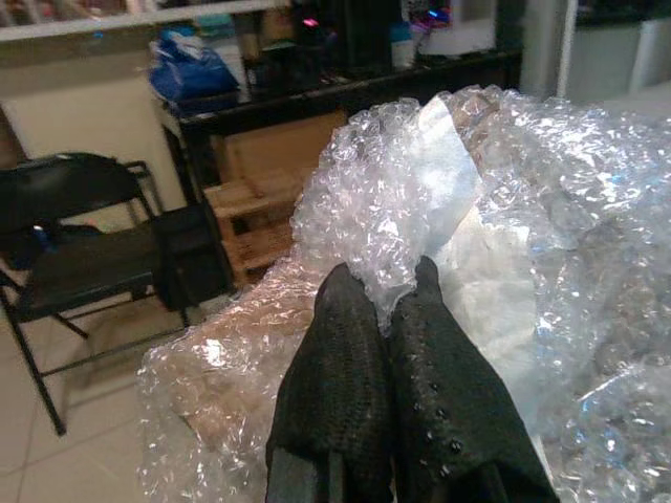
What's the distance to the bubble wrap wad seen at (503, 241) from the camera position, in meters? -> 0.105 m from the camera.
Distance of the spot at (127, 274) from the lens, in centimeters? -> 98.7 cm or so.
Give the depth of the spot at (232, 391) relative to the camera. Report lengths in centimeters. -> Its depth is about 11.0 cm.
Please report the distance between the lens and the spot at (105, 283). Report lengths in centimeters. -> The camera is 96.8 cm from the spot at (105, 283).
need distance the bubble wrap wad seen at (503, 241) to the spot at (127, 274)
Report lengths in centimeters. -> 103.2 cm or so.
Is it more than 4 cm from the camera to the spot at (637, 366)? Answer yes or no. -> Yes
